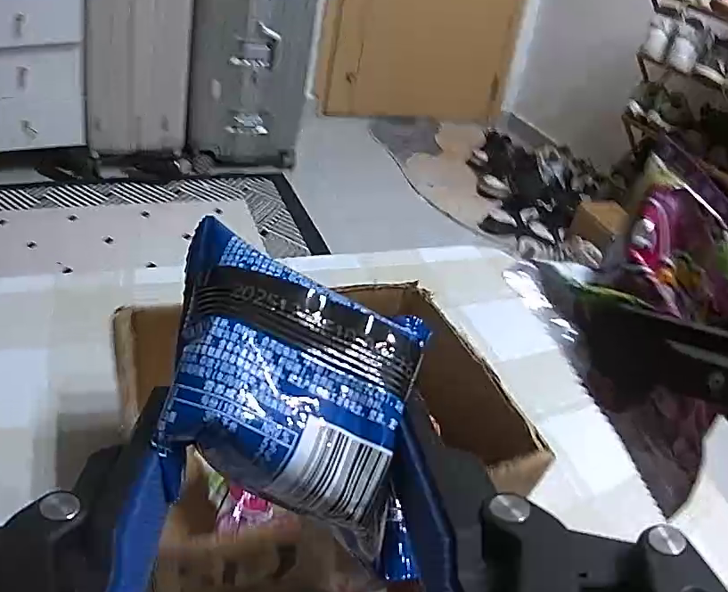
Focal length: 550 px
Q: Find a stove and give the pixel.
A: I can't spot any stove.
Q: Point to the open cardboard box.
A: [487, 407]
